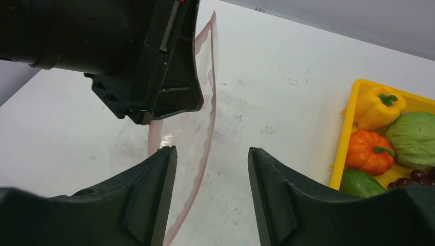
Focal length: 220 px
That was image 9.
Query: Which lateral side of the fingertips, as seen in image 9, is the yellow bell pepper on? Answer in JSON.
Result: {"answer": "right"}
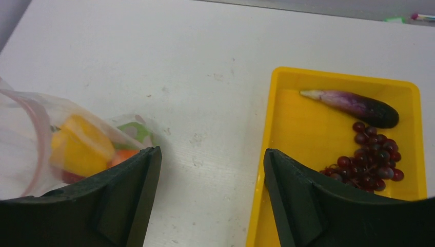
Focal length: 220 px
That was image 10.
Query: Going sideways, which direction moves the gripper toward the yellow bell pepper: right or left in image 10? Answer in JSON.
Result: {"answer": "left"}
